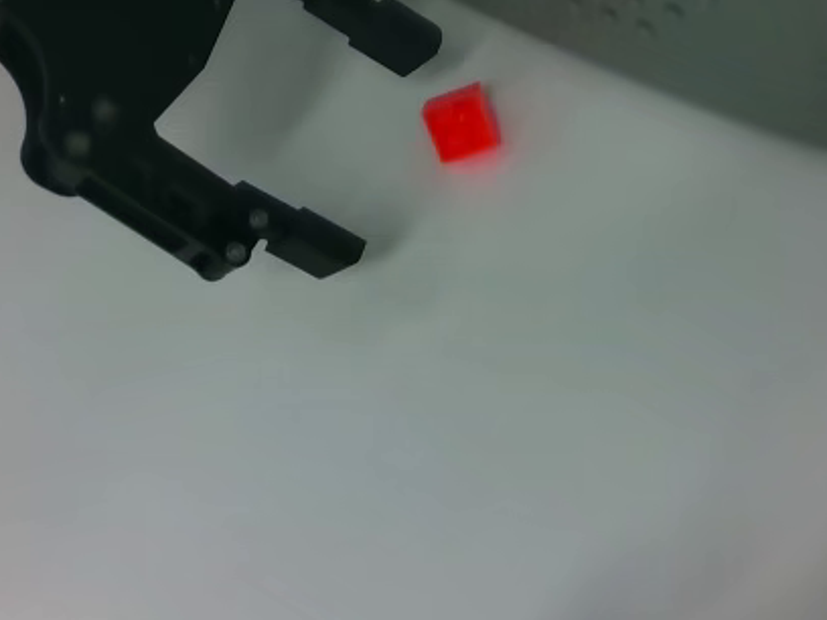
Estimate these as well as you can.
Jaw opening for the red block located at <465, 124>?
1.6 cm or so.
At what distance from the camera does the red block located at <465, 124> appear?
It's roughly 31.6 cm from the lens.
